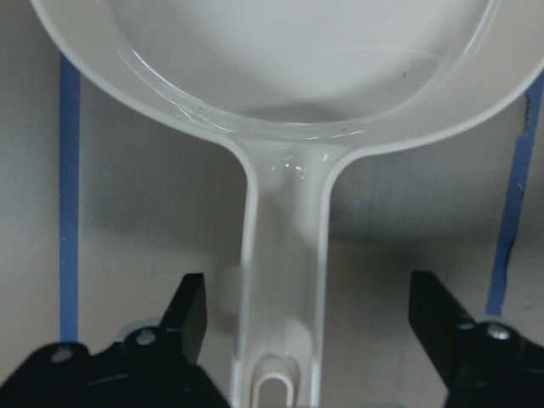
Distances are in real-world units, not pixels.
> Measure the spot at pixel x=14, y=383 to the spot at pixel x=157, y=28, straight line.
15.6 cm
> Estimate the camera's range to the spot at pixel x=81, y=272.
20.9 cm
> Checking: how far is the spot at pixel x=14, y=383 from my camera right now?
8.8 cm
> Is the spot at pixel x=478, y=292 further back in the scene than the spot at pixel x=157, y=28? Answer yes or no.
Yes
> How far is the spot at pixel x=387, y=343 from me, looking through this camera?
21.8 cm
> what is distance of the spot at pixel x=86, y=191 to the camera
20.7 cm
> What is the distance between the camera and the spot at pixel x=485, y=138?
21.5 cm
